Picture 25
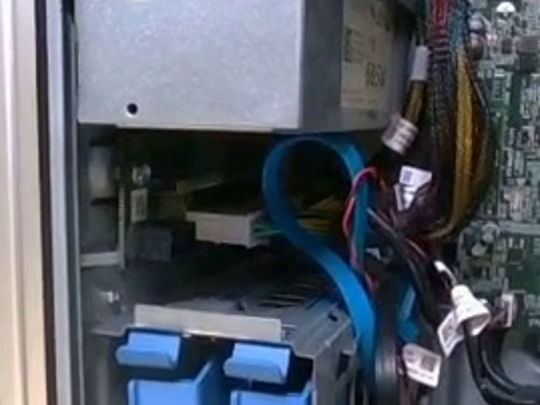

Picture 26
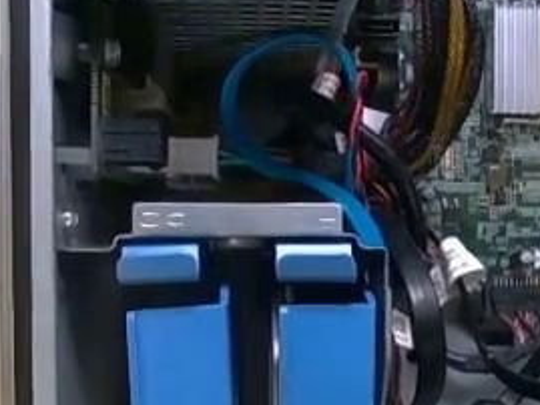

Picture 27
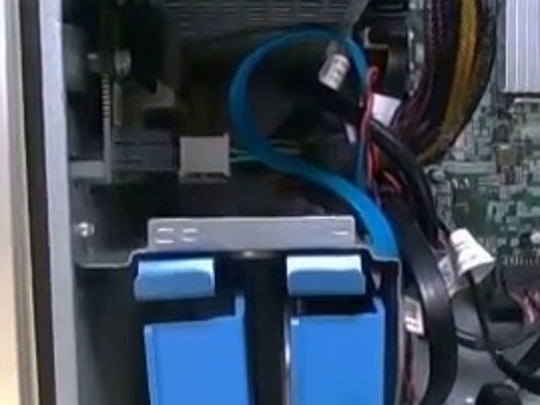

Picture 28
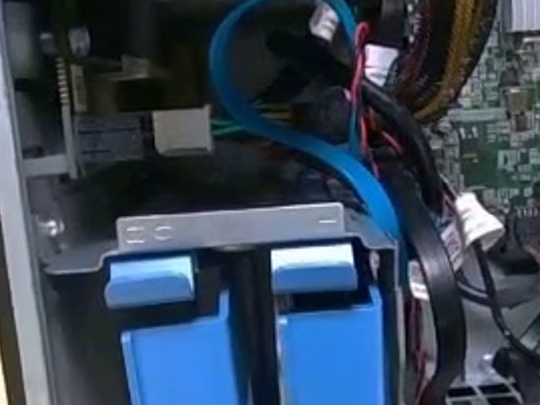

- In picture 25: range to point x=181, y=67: 0.204 meters
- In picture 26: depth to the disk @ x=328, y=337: 0.166 meters
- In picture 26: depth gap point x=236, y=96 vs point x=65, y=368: 0.068 meters
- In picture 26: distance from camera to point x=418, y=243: 0.228 meters
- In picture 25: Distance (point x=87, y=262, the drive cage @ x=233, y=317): 0.047 meters
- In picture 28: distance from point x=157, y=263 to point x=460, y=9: 0.111 meters
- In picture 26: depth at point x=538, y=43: 0.299 meters
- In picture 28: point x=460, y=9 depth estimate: 0.211 meters
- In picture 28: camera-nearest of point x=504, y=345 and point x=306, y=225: point x=306, y=225
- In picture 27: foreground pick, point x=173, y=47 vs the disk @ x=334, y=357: the disk @ x=334, y=357
